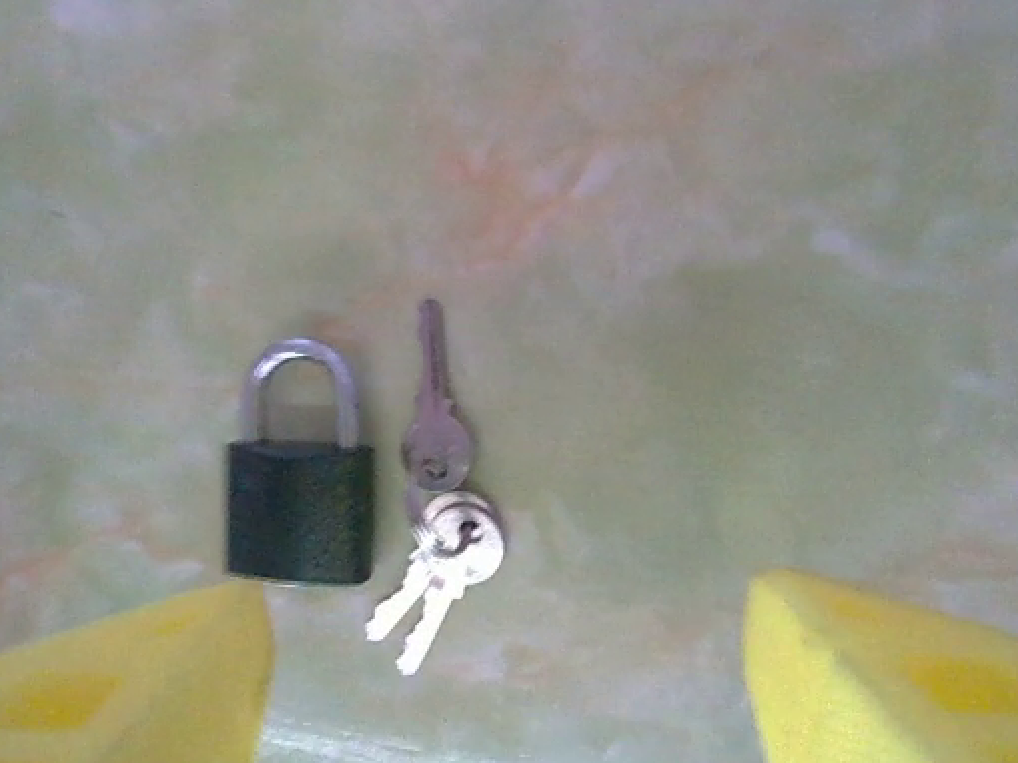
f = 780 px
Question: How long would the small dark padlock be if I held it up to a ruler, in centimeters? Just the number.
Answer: 5.1

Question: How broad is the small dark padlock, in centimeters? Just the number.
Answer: 3.1

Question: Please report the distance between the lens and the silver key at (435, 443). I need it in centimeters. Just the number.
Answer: 16.6

